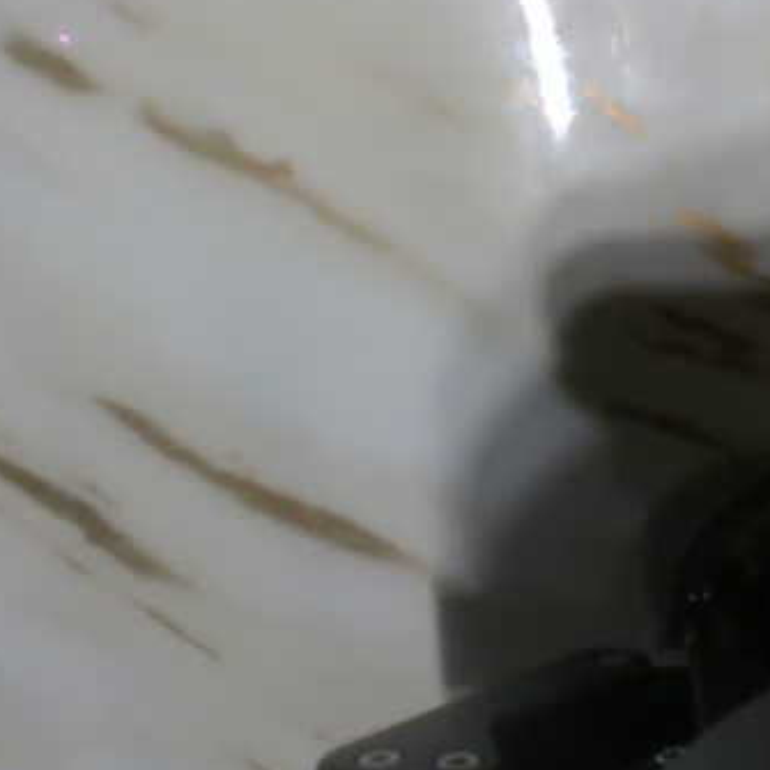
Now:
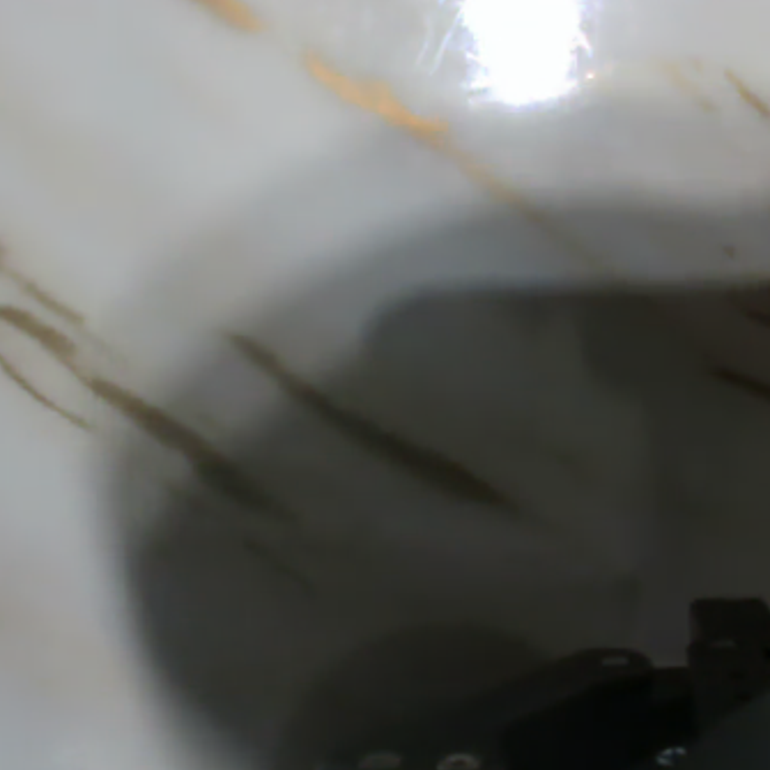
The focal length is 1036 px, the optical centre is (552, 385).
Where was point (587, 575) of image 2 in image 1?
[494, 630]
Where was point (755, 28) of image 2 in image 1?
[609, 34]
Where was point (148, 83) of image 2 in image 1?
out of view
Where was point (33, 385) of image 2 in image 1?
out of view
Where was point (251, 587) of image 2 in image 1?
[152, 653]
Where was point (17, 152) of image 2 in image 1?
out of view
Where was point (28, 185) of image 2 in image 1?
out of view
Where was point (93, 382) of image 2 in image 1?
out of view
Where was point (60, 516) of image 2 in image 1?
out of view
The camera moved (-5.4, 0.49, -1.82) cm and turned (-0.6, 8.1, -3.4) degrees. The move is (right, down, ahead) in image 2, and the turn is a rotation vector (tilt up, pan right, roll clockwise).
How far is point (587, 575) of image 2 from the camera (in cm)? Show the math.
In image 1: (494, 630)
Lens distortion: small
With the camera's turn undone = (494, 630) rotated by (0.6, -8.1, 3.4) degrees = (331, 615)
Disparity in x = 331 − 587 = -256 px
Pixels from centre = 331 − 552 = -221 px
Depth = (focal length × move right − pixels from centre × move ahead) / disparity = (1036 × (-5.4) − (-221) × (-1.82)) / (-256) = (-5594.4 − 402.22) / (-256) = -5996.62 / (-256) = 23.4 cm
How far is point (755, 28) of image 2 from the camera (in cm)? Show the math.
In image 1: (609, 34)
Lens distortion: small
With the camera's turn undone = (609, 34) rotated by (0.6, -8.1, 3.4) degrees = (483, 21)
Disparity in x = 483 − 755 = -272 px
Pixels from centre = 483 − 552 = -69 px
Depth = (focal length × move right − pixels from centre × move ahead) / disparity = (1036 × (-5.4) − (-69) × (-1.82)) / (-272) = (-5594.4 − 125.58) / (-272) = -5719.98 / (-272) = 21.0 cm
